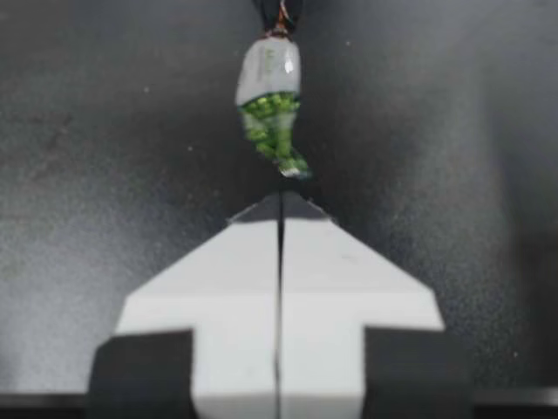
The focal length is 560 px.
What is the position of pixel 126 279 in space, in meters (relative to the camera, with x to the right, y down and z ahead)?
(-0.096, 0.040, 0.356)

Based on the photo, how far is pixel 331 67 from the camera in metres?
0.426

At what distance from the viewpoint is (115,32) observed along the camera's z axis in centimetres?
45.6

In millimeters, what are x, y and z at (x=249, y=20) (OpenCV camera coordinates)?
(-22, -161, 452)

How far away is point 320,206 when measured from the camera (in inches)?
14.64

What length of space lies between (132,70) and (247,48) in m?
0.092

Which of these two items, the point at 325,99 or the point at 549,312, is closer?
the point at 549,312

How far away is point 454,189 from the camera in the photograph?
1.222 ft

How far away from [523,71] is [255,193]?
0.222m

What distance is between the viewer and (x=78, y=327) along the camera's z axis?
0.343 meters

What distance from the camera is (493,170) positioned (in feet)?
1.238

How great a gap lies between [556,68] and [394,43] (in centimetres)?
12.1

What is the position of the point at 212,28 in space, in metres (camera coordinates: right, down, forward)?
(-0.052, -0.154, 0.452)

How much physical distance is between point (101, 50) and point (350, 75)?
20.1 cm

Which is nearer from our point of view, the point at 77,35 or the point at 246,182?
the point at 246,182

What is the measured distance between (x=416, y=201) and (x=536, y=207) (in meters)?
0.078

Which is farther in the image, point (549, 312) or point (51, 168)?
point (51, 168)

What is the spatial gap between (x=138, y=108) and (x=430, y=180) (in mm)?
220

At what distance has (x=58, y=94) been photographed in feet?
1.409

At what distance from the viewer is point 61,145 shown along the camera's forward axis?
1.336ft

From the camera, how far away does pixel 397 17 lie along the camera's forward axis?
445 mm
